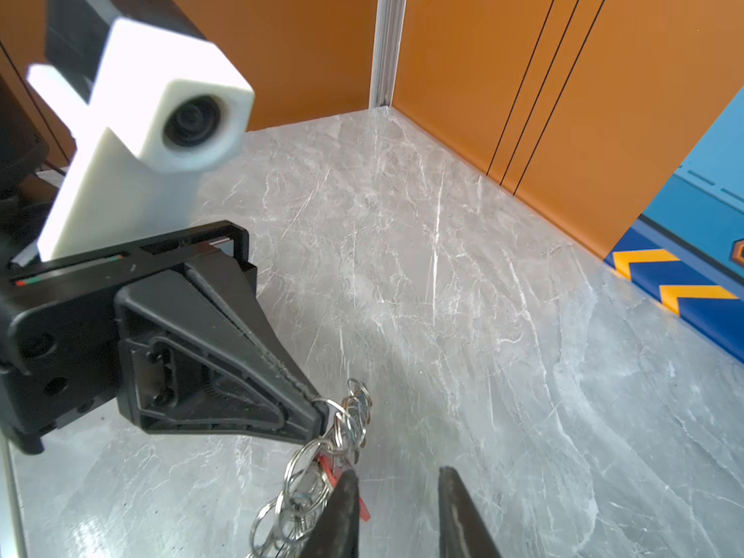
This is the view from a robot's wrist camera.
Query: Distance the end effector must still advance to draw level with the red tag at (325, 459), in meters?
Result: 0.03
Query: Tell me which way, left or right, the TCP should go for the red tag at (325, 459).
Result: left
